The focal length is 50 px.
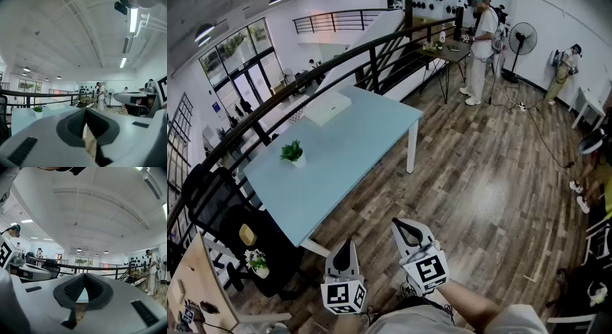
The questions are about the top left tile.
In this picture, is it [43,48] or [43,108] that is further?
[43,48]

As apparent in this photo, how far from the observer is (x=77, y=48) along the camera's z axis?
2781mm

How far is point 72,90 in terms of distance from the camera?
566.6cm

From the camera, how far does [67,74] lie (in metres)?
6.075

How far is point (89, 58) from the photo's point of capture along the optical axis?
361.2cm

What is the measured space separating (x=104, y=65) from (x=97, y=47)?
2220mm

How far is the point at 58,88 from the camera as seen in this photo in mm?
6665

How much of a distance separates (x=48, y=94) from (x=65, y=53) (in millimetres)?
3222

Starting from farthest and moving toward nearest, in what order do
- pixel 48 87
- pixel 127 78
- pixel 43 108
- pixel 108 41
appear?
pixel 48 87
pixel 127 78
pixel 108 41
pixel 43 108

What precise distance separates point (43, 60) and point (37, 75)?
266.1cm

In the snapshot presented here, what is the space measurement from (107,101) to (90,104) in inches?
57.42

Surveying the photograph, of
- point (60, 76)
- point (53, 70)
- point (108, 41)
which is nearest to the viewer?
point (108, 41)

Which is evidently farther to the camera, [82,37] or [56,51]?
[56,51]

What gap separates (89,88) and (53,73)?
5346 mm

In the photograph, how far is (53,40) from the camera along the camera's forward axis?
212.9 cm

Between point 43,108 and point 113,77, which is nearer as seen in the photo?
point 43,108

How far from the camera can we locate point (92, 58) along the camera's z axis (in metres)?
3.597

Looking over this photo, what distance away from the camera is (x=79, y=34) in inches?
72.18

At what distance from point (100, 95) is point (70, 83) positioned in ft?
13.634

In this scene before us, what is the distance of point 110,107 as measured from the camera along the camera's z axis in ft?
11.210

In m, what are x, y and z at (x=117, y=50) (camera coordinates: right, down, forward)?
(1.938, -1.906, 2.367)

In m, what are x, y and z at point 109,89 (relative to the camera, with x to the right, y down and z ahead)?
(2.169, 0.466, 4.035)

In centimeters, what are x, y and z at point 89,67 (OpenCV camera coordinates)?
(54.4, -154.3, 502.1)
